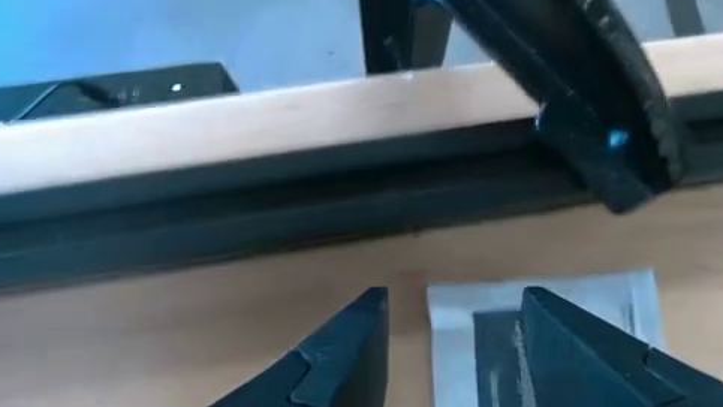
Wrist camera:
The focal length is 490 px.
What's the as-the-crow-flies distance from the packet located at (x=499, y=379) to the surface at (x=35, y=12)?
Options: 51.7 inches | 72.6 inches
51.7 inches
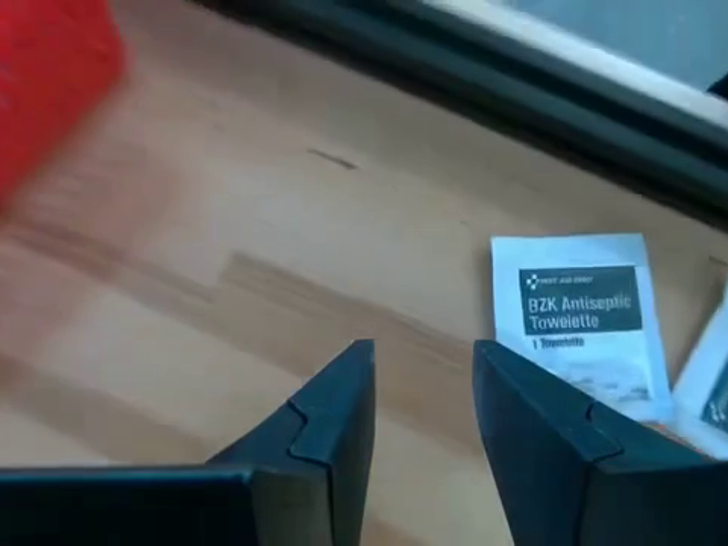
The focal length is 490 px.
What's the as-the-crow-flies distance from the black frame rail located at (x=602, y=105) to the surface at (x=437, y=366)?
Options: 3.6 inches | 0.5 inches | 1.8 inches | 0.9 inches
3.6 inches
